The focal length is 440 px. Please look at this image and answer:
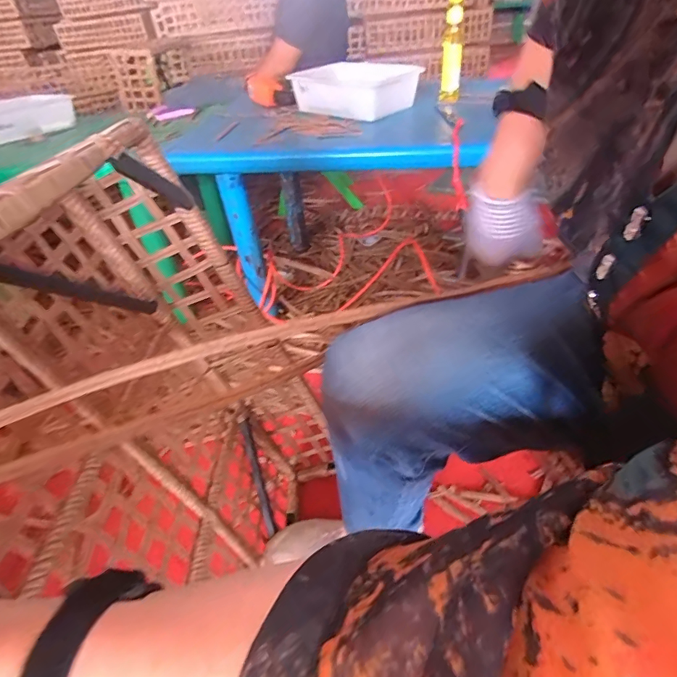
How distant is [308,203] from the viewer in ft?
6.755

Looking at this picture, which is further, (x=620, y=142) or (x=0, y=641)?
(x=620, y=142)

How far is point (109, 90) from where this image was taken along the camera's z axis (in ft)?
7.158

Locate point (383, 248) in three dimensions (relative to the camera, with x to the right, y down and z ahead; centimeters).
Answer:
(16.4, -32.7, 160.2)

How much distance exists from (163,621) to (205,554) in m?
0.407

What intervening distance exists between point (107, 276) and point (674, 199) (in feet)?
1.872

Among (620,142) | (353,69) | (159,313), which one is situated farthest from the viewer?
(353,69)

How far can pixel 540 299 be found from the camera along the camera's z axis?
15.73 inches

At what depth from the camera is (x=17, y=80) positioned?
2088mm

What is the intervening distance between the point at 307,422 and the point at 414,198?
1.598 m

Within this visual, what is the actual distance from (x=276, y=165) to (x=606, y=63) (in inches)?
29.12

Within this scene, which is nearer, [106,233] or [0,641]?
[0,641]

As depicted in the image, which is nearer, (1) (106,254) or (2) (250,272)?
(1) (106,254)

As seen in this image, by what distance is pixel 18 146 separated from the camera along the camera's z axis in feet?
3.768

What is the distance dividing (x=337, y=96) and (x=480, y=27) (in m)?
1.852

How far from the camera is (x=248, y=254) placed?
43.51 inches

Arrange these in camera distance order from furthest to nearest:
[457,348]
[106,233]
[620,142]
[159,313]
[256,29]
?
[256,29], [159,313], [106,233], [457,348], [620,142]

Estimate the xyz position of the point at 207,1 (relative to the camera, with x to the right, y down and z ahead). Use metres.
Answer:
(-0.604, -1.555, 2.040)

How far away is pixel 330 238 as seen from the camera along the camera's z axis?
1.689 metres

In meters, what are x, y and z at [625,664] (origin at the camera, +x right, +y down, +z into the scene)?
(0.061, 0.070, 0.094)

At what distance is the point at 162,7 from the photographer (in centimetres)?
201.6

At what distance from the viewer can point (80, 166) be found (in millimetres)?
348

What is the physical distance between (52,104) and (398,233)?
1.149 meters
